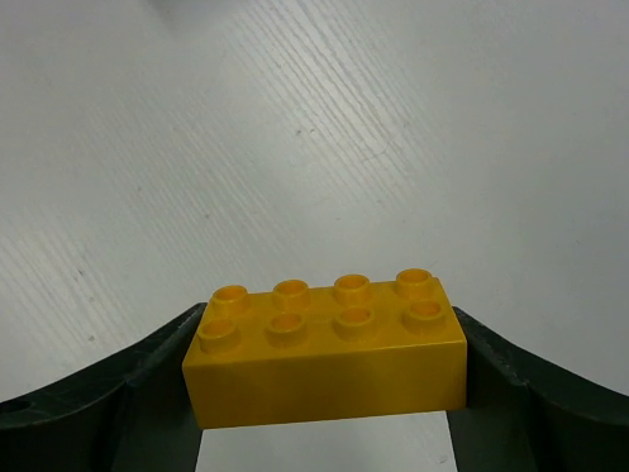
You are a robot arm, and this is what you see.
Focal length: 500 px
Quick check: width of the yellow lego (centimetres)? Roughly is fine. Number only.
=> 3
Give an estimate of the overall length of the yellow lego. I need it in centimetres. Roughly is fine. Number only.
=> 6
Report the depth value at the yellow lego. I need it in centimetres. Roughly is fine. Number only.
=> 11
